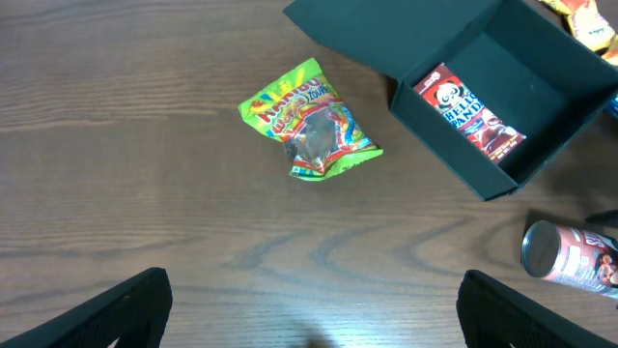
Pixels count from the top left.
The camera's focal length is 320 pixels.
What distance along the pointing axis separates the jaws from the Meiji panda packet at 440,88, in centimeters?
roughly 33.5 cm
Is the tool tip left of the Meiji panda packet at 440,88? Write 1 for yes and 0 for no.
1
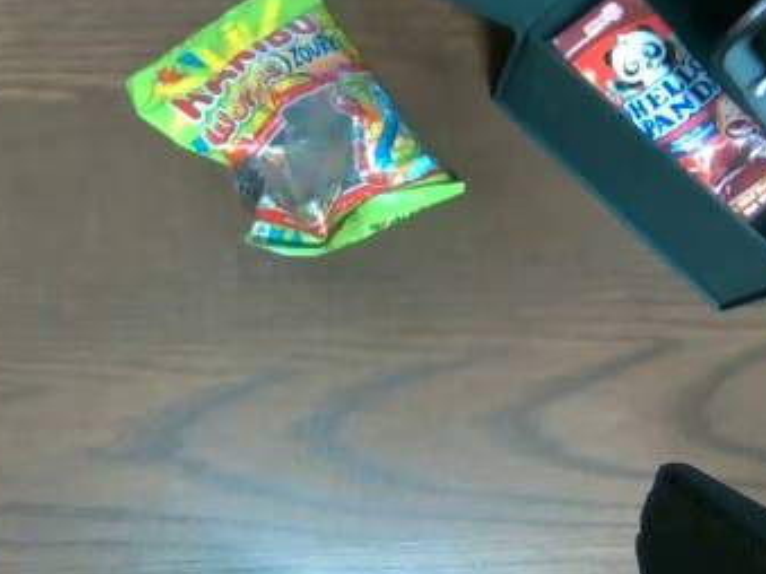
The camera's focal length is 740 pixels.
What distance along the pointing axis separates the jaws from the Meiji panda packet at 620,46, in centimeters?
roughly 33.1 cm
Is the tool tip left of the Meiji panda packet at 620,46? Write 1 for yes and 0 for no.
1
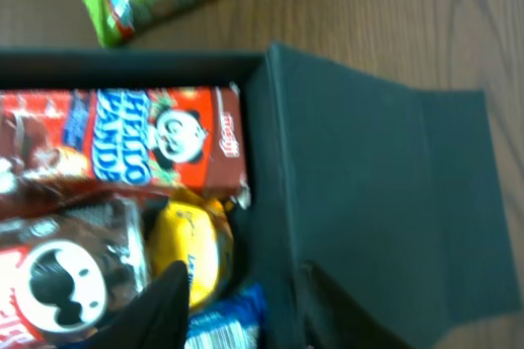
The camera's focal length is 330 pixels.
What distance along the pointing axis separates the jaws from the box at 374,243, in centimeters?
roughly 9.3 cm
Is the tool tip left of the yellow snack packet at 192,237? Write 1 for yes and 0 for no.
0
